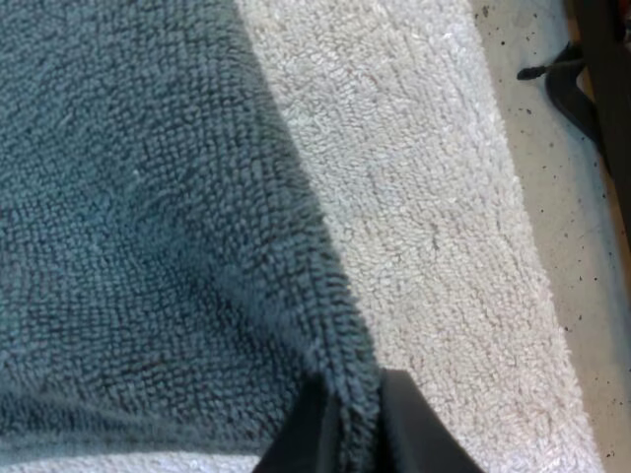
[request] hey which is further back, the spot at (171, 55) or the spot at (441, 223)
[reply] spot at (441, 223)
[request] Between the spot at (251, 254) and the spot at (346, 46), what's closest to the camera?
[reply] spot at (251, 254)
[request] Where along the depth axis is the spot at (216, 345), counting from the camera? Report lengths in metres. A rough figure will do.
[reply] 0.13
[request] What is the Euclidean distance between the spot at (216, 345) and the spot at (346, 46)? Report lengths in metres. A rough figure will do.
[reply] 0.09
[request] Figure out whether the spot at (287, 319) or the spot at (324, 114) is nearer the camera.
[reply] spot at (287, 319)
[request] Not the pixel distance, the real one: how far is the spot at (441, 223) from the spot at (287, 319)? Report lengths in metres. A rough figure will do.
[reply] 0.07
